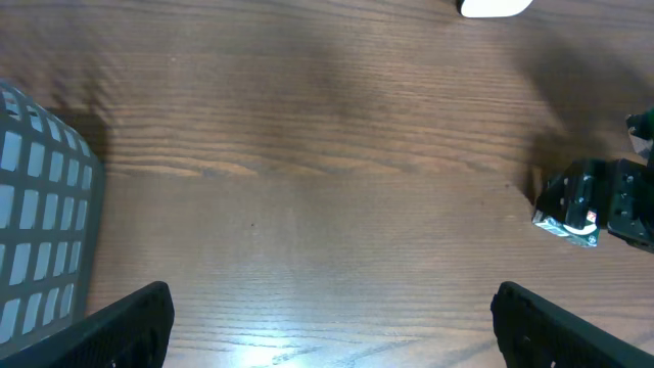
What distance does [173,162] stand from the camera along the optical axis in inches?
14.32

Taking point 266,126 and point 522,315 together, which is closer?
point 522,315

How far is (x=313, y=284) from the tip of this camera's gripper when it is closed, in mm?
271

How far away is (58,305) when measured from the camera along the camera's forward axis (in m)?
0.272

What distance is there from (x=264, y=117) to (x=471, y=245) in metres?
0.279

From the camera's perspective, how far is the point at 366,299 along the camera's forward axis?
14.08 inches

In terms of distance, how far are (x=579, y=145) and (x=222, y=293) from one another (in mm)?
458

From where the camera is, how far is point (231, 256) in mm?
353

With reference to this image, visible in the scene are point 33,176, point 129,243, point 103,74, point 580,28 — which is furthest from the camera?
point 580,28

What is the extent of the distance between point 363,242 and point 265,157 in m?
0.144

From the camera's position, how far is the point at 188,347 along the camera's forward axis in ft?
1.099

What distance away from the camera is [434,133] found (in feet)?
1.296

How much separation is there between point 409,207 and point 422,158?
2.34 inches

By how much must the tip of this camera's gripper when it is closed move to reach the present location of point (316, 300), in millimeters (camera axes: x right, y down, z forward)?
(-14, 88, 258)

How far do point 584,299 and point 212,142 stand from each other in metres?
0.460

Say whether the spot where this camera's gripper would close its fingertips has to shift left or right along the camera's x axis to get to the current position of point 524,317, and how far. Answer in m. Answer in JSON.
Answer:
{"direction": "right", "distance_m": 0.048}

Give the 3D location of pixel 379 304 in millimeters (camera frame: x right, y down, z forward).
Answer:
(53, 128, 358)

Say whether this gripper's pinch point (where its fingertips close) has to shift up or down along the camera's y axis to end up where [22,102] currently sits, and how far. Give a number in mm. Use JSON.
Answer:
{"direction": "up", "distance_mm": 90}

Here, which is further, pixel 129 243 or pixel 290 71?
pixel 290 71

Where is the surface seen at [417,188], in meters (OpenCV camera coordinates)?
(0.100, 0.004, 0.382)

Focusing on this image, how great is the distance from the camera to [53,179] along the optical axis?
0.250m

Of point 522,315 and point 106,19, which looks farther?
point 106,19

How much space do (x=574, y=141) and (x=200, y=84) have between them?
18.07 inches

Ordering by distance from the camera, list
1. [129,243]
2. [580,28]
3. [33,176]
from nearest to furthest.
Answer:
[33,176]
[129,243]
[580,28]

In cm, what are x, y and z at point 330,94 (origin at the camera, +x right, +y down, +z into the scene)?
(0.0, -10.7, 39.2)

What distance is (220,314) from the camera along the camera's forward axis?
0.342 metres

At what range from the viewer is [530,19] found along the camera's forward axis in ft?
1.423
